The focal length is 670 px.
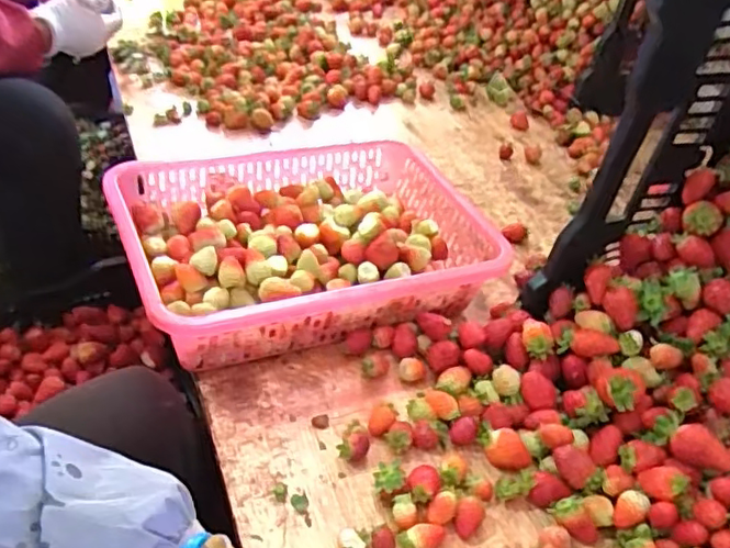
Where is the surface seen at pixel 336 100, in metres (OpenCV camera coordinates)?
(-0.045, -0.263, 1.040)

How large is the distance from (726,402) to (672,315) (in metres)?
0.091

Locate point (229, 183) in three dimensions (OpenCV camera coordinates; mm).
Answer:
(-147, -97, 730)

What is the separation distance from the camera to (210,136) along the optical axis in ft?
3.083

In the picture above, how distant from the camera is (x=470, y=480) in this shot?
0.536m

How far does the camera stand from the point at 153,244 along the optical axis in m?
0.659

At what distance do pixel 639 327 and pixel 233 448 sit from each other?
0.368 m

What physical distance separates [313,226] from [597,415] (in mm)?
322

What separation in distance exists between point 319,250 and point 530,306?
21.3 cm

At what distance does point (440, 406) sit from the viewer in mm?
587

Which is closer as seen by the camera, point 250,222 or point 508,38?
point 250,222

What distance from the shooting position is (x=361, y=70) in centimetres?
108.3

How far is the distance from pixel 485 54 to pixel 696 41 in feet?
2.287

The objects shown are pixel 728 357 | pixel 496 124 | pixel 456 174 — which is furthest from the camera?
pixel 496 124

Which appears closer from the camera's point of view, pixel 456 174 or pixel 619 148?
pixel 619 148

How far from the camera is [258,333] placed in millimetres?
580

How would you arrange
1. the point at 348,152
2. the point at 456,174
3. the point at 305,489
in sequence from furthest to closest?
1. the point at 456,174
2. the point at 348,152
3. the point at 305,489

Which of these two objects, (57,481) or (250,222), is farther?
(250,222)

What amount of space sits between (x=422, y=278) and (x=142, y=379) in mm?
258

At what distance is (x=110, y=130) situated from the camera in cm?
122.9

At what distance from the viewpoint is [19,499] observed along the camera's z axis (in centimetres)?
32.0

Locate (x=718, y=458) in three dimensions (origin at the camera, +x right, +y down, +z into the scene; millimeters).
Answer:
(270, 141, 519)

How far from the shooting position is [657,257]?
626mm
